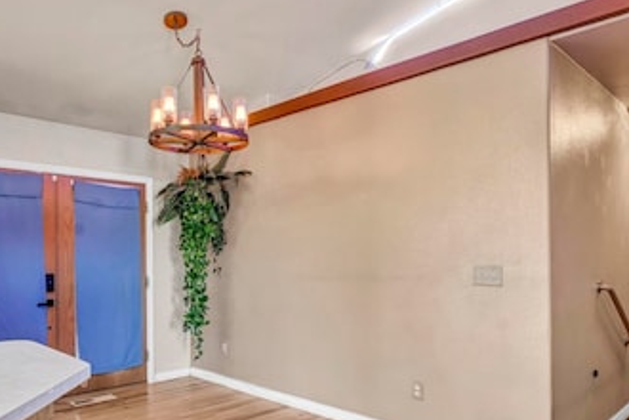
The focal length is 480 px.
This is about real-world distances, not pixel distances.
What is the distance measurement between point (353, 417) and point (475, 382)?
106cm

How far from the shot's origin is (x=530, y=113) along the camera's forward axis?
314 centimetres

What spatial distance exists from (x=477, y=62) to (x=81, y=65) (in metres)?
2.81

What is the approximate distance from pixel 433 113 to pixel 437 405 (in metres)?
2.01

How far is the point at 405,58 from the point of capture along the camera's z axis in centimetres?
379

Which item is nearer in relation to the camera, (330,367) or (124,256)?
(330,367)

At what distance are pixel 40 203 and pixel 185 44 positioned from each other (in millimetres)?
2129

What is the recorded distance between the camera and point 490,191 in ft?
10.7

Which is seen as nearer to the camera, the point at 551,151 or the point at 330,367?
the point at 551,151

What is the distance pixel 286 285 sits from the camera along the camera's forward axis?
14.3ft

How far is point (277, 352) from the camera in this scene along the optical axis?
4.37 meters

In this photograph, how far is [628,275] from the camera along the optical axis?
430 cm

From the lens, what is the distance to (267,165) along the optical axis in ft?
15.2

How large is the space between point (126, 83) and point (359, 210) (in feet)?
7.14

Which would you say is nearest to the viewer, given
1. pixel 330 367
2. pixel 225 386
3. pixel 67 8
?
pixel 67 8

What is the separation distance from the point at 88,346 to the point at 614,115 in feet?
16.5

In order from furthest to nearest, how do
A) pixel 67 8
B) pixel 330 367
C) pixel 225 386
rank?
pixel 225 386
pixel 330 367
pixel 67 8

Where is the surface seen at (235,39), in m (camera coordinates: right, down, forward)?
(-0.62, -1.24, 3.67)

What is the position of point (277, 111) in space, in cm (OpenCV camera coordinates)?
(-37, -87, 449)

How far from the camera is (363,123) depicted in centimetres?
394

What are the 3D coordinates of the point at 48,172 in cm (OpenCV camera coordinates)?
(-259, -36, 441)

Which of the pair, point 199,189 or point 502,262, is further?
point 199,189

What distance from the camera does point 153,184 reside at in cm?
524
